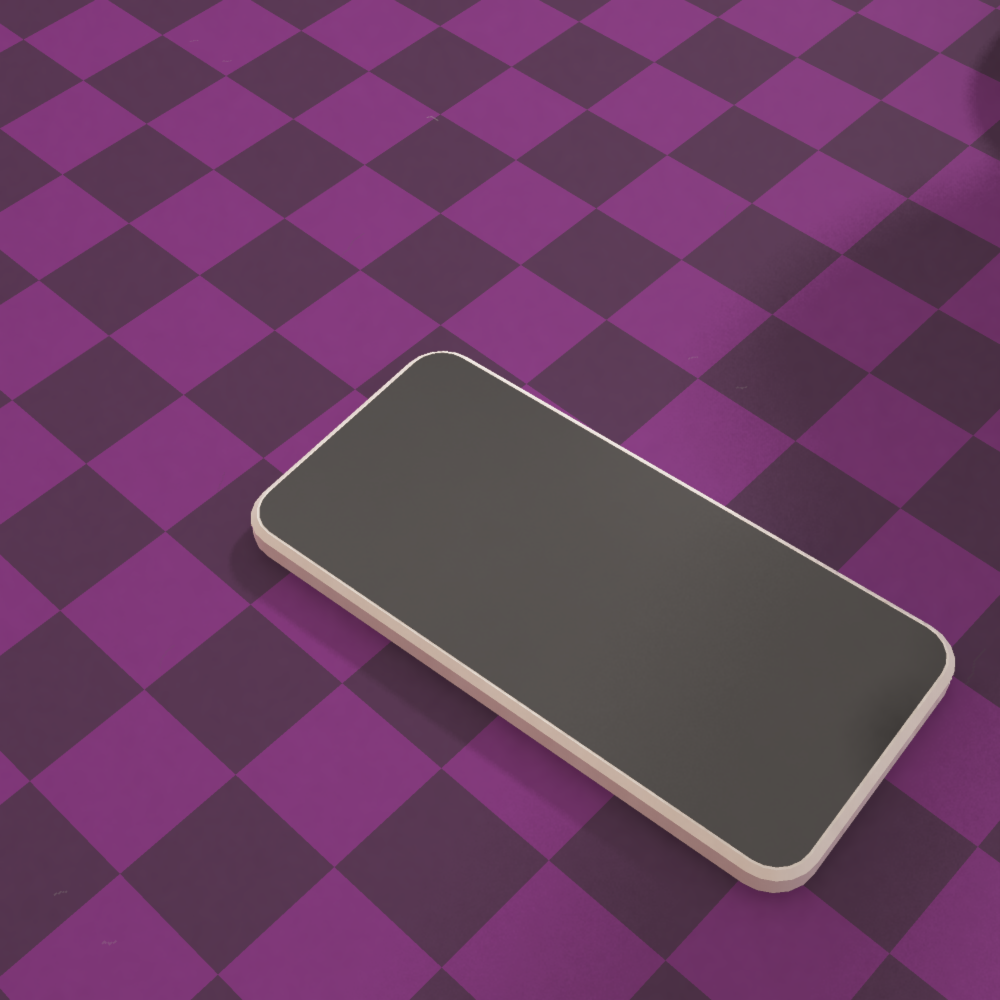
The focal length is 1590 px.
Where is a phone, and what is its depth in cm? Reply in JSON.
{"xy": [611, 614], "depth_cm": 32.6}
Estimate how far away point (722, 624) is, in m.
0.32
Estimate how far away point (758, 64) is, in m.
0.45
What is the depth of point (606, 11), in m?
0.47
